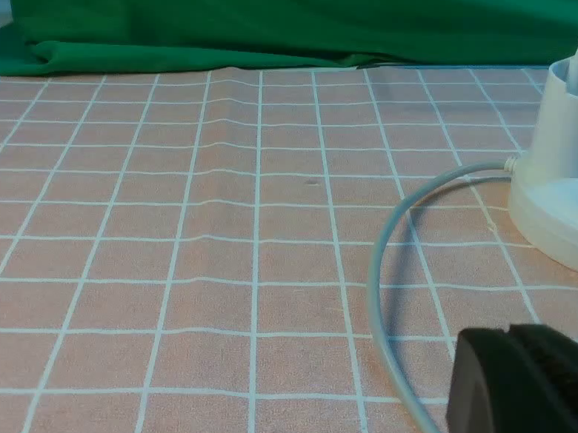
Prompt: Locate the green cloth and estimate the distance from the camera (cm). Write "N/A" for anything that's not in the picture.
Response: 220,1, 62.3 cm

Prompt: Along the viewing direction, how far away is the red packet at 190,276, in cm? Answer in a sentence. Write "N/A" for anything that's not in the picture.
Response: N/A

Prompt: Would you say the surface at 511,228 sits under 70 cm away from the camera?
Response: Yes.

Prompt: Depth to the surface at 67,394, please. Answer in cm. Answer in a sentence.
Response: It's roughly 29.9 cm from the lens.

